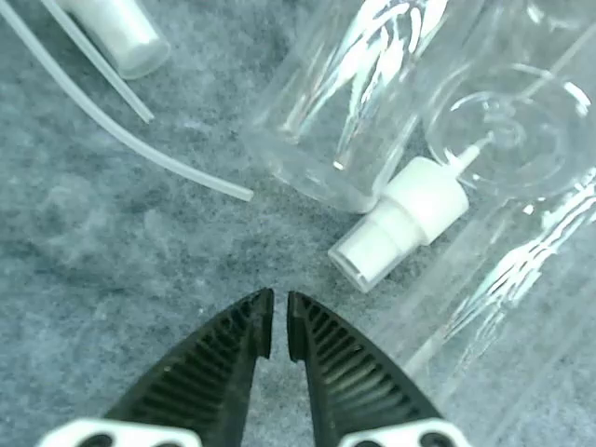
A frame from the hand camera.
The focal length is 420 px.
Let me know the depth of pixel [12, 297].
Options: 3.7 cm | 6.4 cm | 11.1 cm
11.1 cm
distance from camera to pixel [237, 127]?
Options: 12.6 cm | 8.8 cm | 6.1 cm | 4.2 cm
12.6 cm
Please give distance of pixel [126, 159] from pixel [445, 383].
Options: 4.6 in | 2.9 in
4.6 in
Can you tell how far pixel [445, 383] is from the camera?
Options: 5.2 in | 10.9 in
5.2 in
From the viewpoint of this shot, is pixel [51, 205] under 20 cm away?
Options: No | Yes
Yes
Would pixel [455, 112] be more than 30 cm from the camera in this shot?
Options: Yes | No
No
